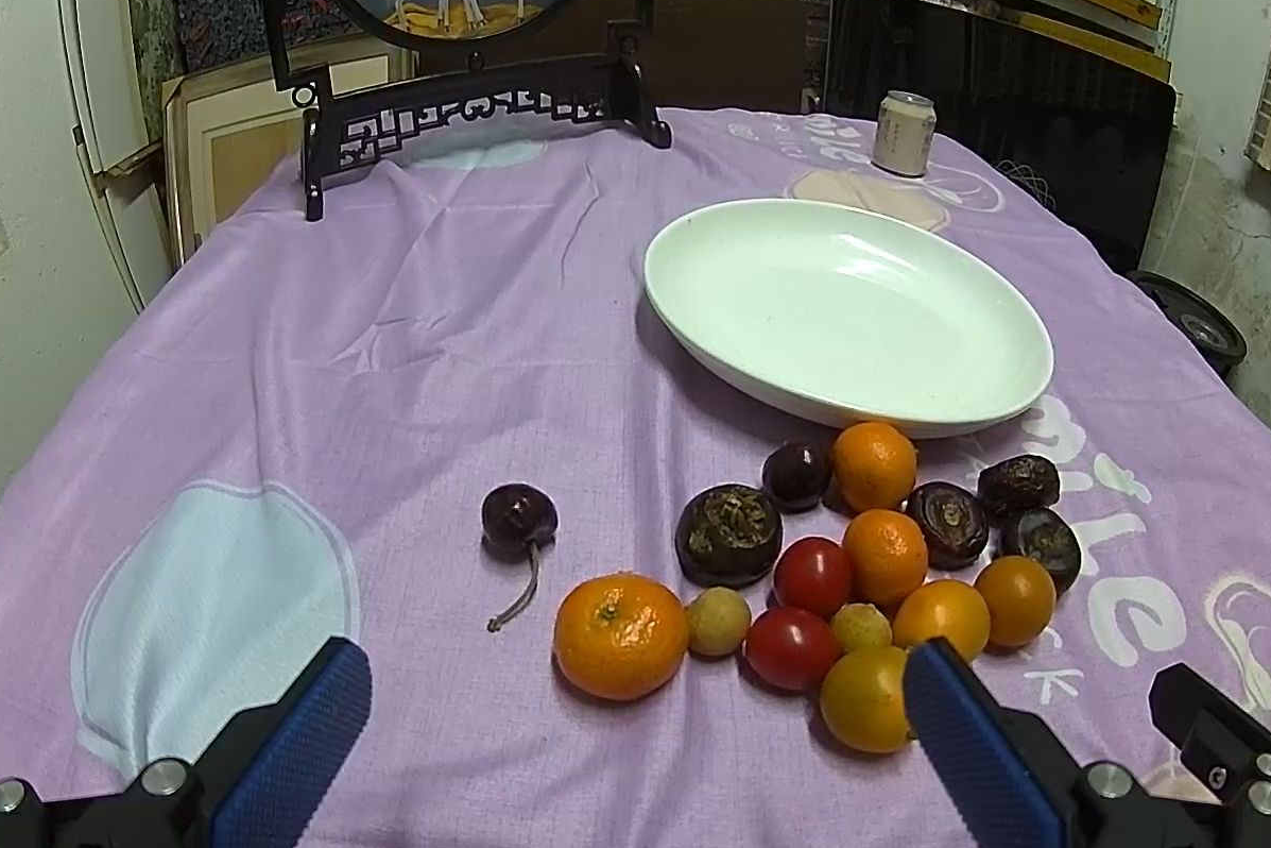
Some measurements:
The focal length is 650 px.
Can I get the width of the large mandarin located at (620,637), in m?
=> The true width of the large mandarin located at (620,637) is 0.045 m.
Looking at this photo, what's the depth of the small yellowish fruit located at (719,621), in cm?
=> Measured from the camera, the small yellowish fruit located at (719,621) is 22.1 cm away.
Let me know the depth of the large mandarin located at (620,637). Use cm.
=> The large mandarin located at (620,637) is at a depth of 20.2 cm.
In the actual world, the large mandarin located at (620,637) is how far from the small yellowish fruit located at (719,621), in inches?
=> Measured point to point, the large mandarin located at (620,637) and the small yellowish fruit located at (719,621) are 1.5 in apart.
